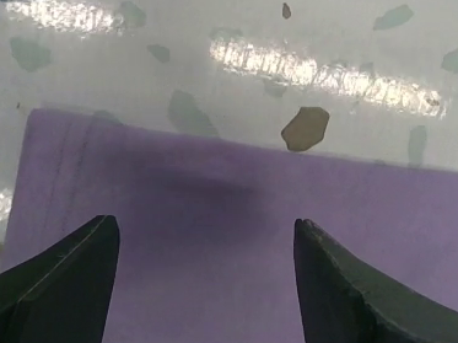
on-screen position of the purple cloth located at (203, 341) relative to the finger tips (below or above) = below
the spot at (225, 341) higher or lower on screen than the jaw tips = lower
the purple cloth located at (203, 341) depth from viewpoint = 0.184 m
